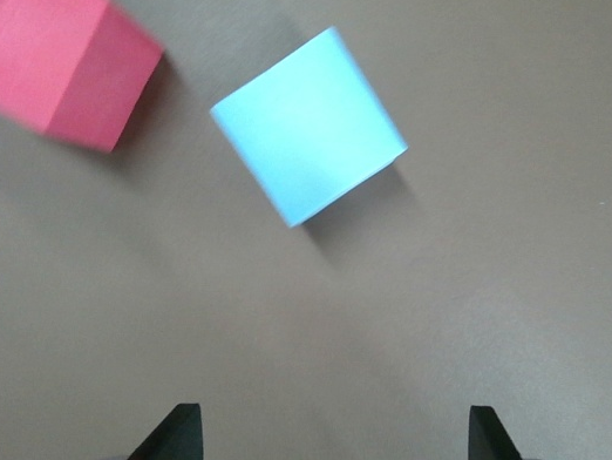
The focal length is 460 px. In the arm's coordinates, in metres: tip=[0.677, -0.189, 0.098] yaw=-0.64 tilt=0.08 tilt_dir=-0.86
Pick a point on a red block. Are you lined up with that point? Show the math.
Red block: at (61, 72)
Where the gripper would land: (332, 348)
Offset right in the picture ≈ -0.108 m
Offset up in the picture ≈ 0.139 m
Picture right, in the arm's axes = (cos(yaw), sin(yaw)) = (cos(-0.64), sin(-0.64)) = (0.802, -0.597)
Picture up, in the arm's axes = (-sin(yaw), cos(yaw)) = (0.597, 0.802)
Move = offset right × picture right + offset up × picture up = -0.108 × (0.802, -0.597) + 0.139 × (0.597, 0.802) = (-0.004, 0.176) m
New position = tip + move = (0.677, -0.189) + (-0.004, 0.176) = (0.673, -0.013) m
Length of the move = √((-0.004)² + 0.176²) = 0.176 m
Lined up (within 0.02 m)? 0.176 ≥ 0.02, so no
